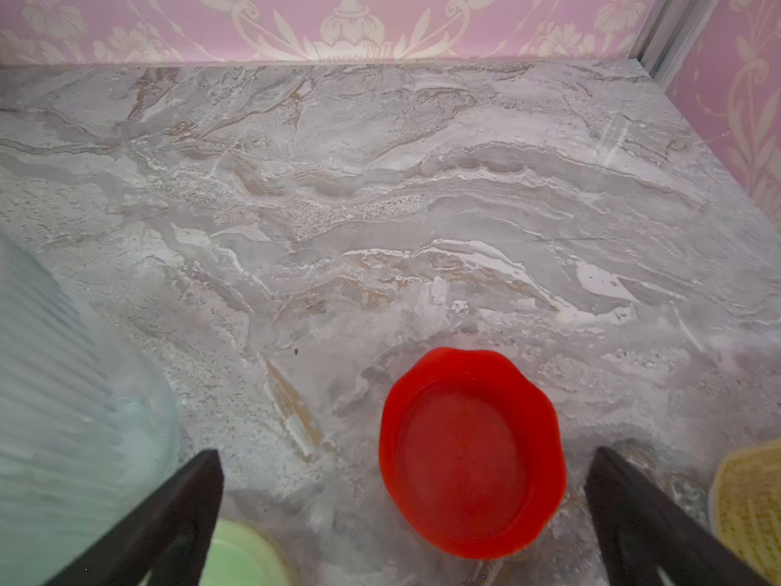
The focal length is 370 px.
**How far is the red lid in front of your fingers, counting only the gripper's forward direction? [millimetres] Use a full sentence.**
The gripper's remaining advance to be level with the red lid is 56 millimetres.

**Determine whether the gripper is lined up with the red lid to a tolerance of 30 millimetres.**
No

